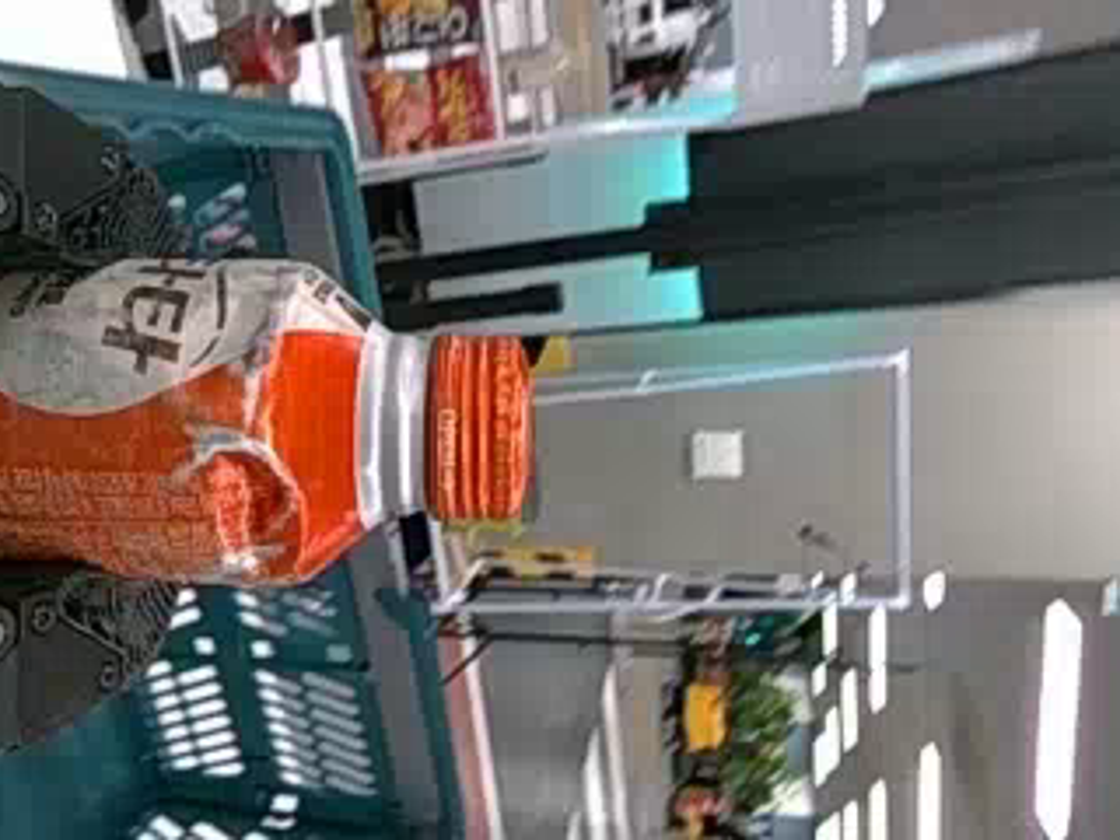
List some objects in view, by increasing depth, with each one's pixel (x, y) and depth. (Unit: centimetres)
1. red snack package: [449, 103], 135.6 cm
2. green potted plant: [754, 764], 711.2 cm

